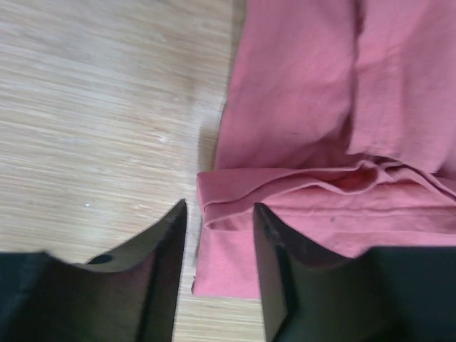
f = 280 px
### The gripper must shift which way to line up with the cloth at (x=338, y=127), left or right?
right

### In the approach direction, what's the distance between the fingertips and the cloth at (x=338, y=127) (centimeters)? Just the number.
6.0

